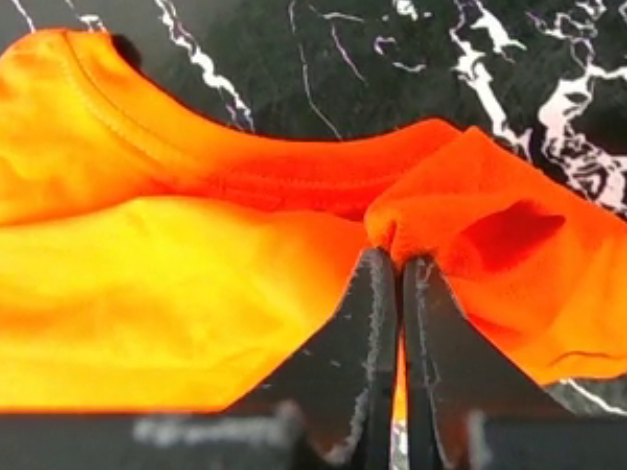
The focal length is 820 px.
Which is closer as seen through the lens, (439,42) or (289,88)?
(439,42)

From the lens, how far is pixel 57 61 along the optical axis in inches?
14.72

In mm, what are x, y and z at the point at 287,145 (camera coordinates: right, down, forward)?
(-10, -38, 345)

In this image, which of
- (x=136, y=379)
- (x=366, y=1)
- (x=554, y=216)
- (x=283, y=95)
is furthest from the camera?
(x=136, y=379)

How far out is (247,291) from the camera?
34.1 cm

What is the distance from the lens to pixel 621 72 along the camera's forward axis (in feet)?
0.94

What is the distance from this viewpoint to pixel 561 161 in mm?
302

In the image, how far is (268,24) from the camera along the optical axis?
34.5cm

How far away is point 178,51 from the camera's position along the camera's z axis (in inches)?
14.36

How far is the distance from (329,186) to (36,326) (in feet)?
0.49

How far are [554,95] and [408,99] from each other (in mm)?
58

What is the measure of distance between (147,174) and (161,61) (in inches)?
1.99

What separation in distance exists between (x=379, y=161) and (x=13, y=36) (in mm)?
196

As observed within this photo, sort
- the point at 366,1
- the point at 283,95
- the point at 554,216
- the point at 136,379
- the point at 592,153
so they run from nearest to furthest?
1. the point at 554,216
2. the point at 592,153
3. the point at 366,1
4. the point at 283,95
5. the point at 136,379

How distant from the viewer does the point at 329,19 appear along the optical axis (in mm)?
333

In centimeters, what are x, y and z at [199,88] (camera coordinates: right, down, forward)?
(-4.9, -6.4, 36.2)

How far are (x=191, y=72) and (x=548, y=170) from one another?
6.36 inches

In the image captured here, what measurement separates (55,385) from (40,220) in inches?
3.00

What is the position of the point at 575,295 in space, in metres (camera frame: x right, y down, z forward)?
(0.073, 0.017, 0.222)

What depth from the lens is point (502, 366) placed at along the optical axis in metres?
0.09

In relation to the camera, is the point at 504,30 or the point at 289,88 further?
the point at 289,88

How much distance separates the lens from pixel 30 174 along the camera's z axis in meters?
0.38
